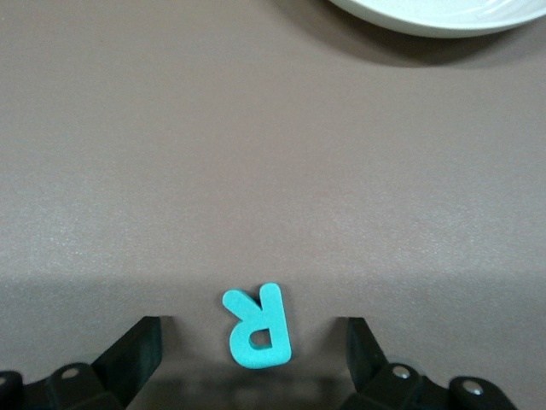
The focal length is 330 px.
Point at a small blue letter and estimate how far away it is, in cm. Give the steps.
Pixel: (266, 318)
Edges: (252, 299), (264, 367)
Apparent size = √((264 - 252)² + (367 - 299)²) = 69 px
Real size ≈ 2.8 cm
Depth = focal length · real size / apparent size = 330 · 2.8 / 69 = 13.4 cm
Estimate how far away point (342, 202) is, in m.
0.16
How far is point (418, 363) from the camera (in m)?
0.14
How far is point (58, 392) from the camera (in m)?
0.10
